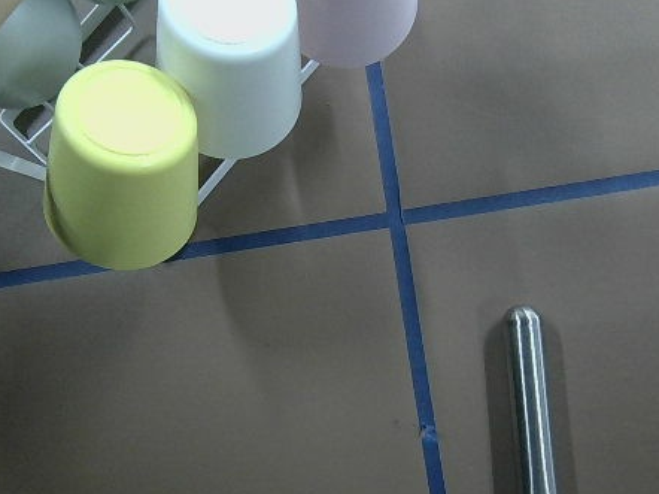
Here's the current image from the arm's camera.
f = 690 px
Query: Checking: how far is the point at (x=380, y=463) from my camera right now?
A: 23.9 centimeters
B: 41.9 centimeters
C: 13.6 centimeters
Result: B
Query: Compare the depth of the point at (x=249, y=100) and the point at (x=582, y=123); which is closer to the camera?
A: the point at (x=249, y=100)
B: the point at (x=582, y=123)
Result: A
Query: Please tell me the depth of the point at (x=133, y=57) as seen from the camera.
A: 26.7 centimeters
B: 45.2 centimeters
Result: B
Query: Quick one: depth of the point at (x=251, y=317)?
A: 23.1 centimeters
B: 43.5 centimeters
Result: B
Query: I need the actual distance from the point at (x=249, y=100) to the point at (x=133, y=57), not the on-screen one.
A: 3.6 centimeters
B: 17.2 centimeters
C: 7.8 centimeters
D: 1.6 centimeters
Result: B
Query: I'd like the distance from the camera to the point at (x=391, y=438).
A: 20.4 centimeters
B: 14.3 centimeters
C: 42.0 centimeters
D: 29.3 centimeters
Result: C
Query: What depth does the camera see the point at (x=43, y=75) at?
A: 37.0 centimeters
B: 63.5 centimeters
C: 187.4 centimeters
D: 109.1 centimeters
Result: A
